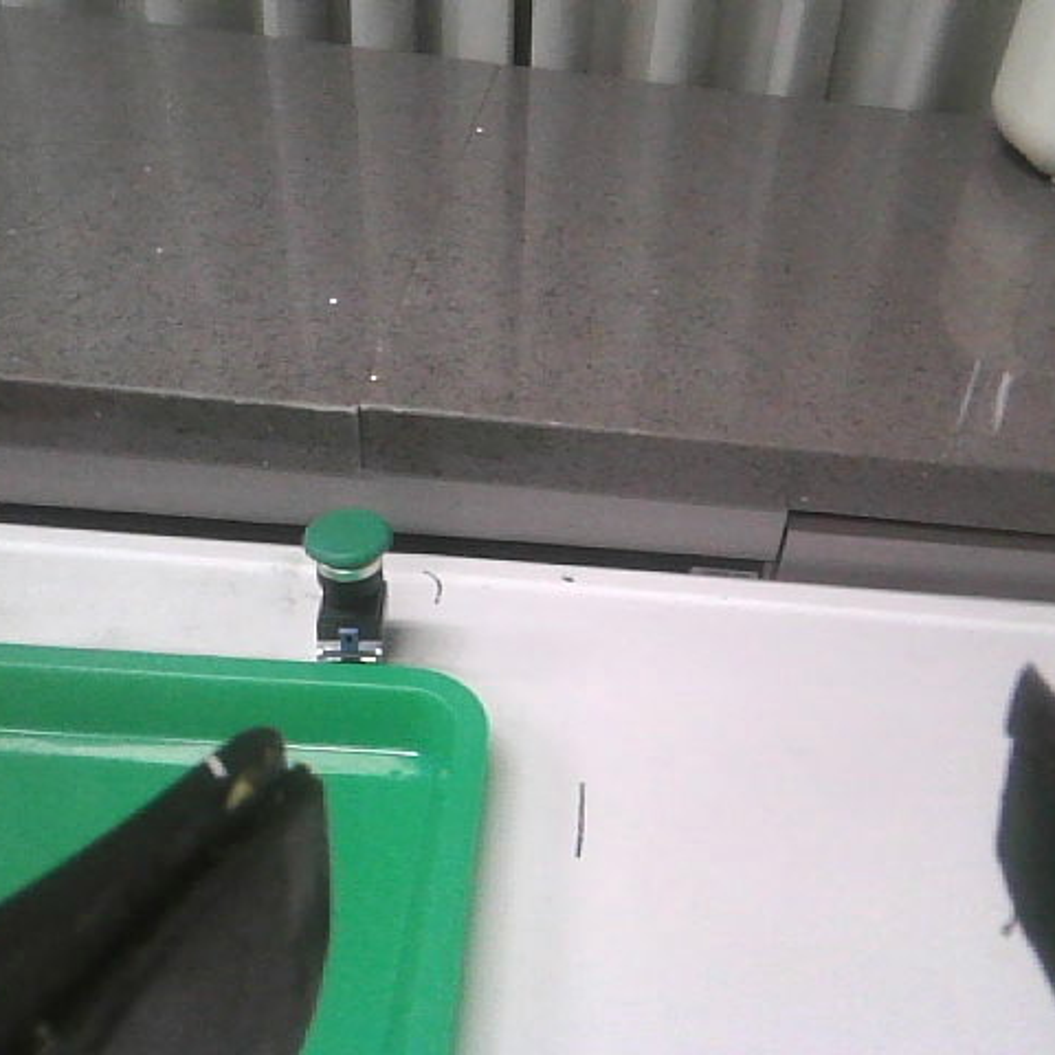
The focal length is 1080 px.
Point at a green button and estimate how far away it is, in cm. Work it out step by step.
Pixel: (343, 539)
Endpoints: (304, 538), (392, 538)
Size in pixels = 392 − 304 = 88 px
Actual size ≈ 3.8 cm
Depth = focal length × actual size ÷ size in pixels = 1080 × 3.8 ÷ 88 = 46.6 cm
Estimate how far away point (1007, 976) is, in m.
0.43
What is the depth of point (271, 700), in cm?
47.1
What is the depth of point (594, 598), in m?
0.58
